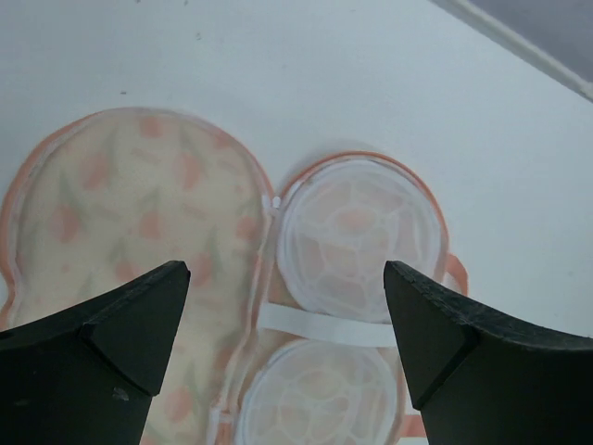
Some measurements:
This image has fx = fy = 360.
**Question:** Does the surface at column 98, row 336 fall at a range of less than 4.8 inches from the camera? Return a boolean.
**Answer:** true

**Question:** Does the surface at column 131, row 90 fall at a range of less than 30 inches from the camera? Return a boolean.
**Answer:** true

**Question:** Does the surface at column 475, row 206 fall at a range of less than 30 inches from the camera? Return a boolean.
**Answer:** true

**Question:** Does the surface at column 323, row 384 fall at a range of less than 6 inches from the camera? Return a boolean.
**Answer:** false

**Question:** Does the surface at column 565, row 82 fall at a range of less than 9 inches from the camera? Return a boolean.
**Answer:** false

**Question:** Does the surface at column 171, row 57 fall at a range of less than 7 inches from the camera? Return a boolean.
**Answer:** false

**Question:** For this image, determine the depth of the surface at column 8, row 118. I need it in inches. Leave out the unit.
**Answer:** 10.5

